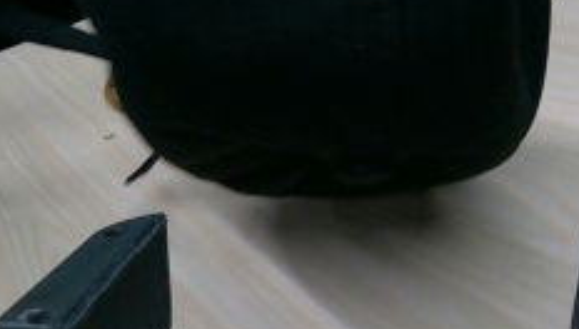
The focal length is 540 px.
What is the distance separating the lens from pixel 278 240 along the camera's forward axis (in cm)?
26.1

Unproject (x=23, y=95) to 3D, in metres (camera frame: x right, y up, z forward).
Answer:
(-0.232, 0.059, 0.494)

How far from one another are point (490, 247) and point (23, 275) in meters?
0.232

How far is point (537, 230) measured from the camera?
0.747 feet

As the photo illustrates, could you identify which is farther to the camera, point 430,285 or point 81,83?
point 81,83

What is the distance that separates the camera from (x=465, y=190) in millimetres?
261

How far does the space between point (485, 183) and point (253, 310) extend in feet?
0.419

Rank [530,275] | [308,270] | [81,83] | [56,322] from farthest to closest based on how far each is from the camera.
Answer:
[81,83], [308,270], [530,275], [56,322]

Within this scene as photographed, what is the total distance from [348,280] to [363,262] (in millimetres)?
12

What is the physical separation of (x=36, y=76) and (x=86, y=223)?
275 millimetres

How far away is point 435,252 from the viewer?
0.760 ft

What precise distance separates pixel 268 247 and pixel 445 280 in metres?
0.085

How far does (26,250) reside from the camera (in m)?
0.302

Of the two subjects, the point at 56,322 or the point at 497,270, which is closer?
the point at 56,322

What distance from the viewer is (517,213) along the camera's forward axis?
24.0cm

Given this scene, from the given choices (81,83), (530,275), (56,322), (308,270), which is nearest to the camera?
(56,322)

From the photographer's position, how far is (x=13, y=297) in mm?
271

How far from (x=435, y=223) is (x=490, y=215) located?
2.5 cm

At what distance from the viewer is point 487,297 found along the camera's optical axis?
20.5 centimetres

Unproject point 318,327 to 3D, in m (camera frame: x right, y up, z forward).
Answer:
(0.012, -0.065, 0.213)

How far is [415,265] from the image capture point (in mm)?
228

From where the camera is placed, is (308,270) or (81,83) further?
(81,83)

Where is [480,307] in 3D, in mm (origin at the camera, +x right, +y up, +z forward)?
(74, -55, 202)
